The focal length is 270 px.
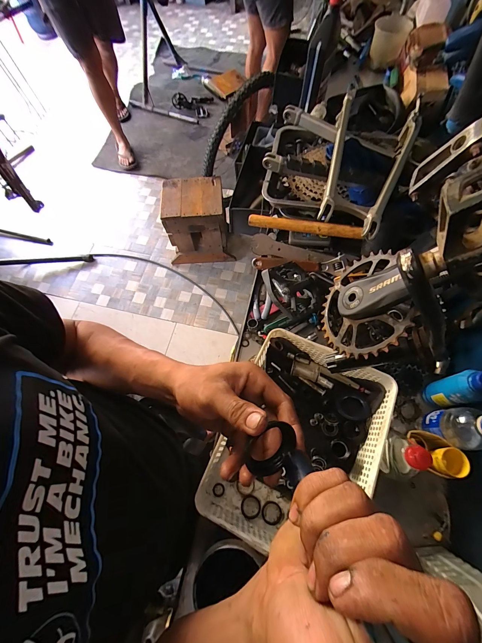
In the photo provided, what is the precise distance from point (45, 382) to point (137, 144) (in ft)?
7.96

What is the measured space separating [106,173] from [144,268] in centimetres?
90.4

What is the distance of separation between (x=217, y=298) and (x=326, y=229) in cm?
102.5

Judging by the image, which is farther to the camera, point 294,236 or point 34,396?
point 294,236

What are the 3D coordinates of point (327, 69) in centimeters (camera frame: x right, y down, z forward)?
(23.5, -68.5, 74.2)

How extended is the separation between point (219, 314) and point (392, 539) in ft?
4.67

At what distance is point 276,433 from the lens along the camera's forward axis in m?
0.26

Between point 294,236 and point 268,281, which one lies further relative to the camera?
point 294,236

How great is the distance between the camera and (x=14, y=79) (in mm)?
1863

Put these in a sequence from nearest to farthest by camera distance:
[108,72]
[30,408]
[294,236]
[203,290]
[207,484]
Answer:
1. [30,408]
2. [207,484]
3. [294,236]
4. [203,290]
5. [108,72]

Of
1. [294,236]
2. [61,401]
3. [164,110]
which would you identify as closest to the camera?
[61,401]

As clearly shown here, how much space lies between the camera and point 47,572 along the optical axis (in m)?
0.18

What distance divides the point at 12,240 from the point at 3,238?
0.177 feet

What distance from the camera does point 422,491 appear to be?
1.631 ft

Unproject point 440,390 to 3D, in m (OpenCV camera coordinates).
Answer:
(0.351, 0.121, 0.481)

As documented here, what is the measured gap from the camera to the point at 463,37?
0.46 meters

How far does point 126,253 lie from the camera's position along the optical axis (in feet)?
5.62

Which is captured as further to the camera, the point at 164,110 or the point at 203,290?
the point at 164,110

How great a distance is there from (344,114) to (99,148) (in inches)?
80.54

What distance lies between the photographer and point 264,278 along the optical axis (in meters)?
0.53

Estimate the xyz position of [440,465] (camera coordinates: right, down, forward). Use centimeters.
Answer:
(30.8, 22.2, 42.2)

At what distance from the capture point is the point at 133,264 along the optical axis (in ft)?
5.51

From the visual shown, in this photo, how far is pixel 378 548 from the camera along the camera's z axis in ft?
0.42
